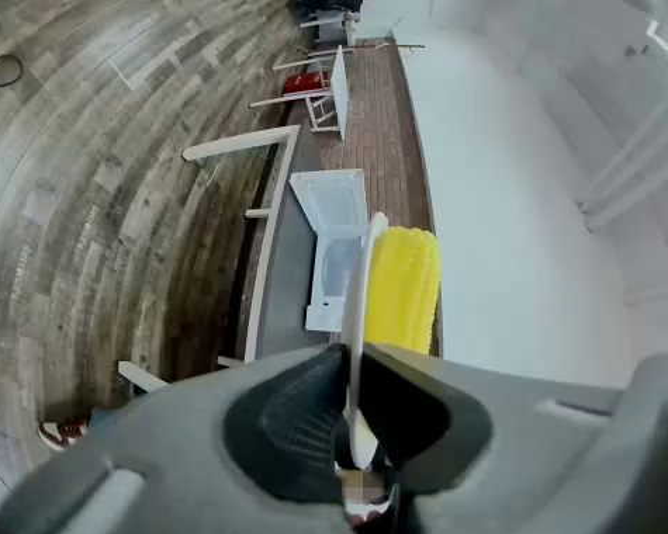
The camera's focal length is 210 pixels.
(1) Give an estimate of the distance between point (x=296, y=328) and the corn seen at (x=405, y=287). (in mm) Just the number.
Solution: 710
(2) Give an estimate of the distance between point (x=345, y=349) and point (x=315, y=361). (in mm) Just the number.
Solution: 21
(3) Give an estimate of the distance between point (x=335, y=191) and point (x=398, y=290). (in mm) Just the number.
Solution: 611
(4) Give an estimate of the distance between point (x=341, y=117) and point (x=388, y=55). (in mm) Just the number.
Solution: 1897
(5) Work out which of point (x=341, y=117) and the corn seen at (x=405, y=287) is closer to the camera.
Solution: corn seen at (x=405, y=287)
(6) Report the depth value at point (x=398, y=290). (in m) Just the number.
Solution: 0.130
